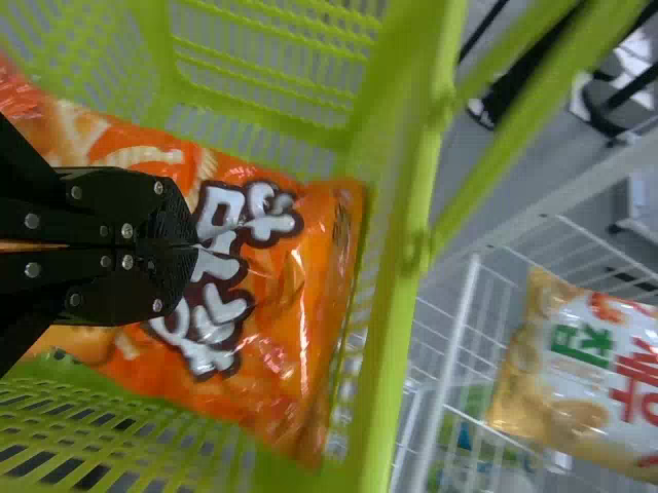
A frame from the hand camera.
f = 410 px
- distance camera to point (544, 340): 15.5 inches
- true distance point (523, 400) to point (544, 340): 2.4 inches
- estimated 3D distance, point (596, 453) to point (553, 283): 6.4 inches
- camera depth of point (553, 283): 17.0 inches
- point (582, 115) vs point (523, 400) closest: point (523, 400)
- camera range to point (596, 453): 13.5 inches
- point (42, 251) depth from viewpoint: 3.9 inches
